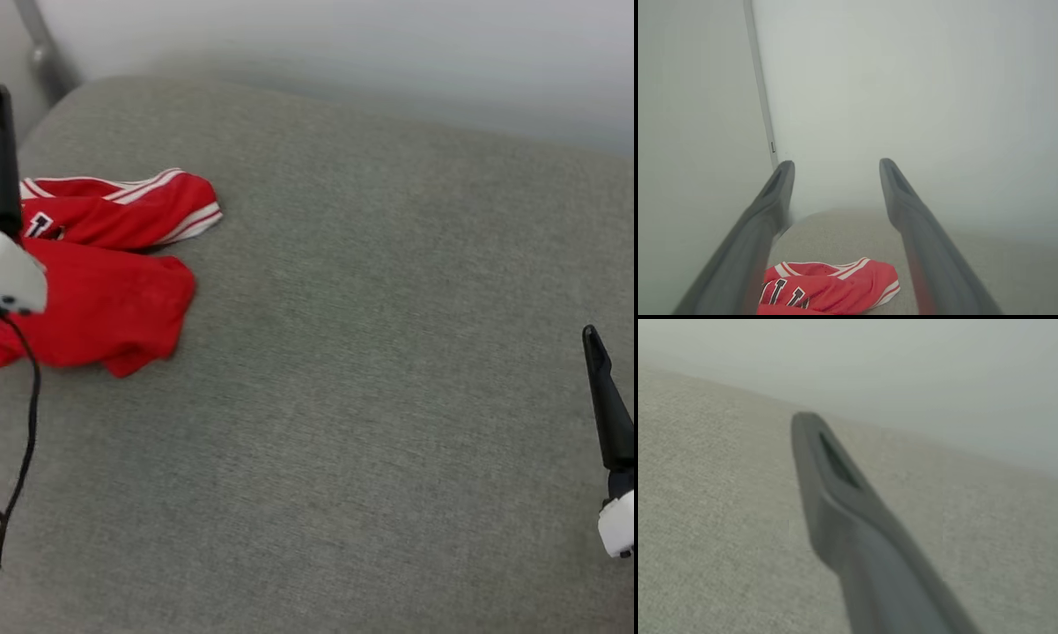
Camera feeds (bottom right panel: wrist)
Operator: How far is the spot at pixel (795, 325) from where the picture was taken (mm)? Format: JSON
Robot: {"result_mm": 531}
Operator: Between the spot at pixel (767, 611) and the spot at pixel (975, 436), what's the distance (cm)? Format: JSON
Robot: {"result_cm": 37.2}
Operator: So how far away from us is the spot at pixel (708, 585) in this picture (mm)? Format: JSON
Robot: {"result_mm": 241}
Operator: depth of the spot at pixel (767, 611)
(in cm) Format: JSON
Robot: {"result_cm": 23.7}
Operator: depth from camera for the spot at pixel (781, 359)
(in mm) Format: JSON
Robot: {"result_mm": 561}
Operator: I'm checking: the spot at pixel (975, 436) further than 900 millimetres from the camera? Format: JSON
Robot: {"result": false}
